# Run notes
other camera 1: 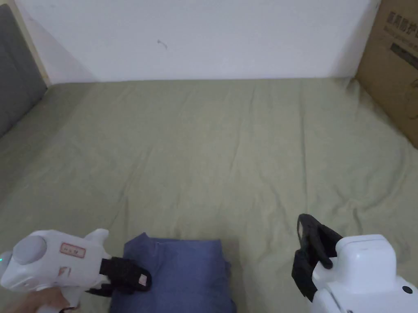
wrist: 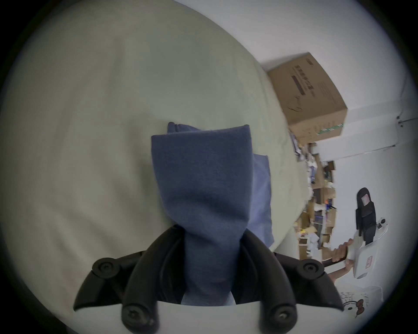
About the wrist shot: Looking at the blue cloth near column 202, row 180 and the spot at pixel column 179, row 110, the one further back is the spot at pixel column 179, row 110.
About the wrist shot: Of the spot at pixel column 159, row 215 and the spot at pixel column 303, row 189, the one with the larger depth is the spot at pixel column 303, row 189.
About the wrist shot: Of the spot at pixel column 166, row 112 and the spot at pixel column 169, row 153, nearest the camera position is the spot at pixel column 169, row 153.
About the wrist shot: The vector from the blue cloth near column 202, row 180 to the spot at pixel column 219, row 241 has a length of 4.4 centimeters.
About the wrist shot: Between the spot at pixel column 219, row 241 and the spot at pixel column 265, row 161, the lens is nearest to the spot at pixel column 219, row 241.
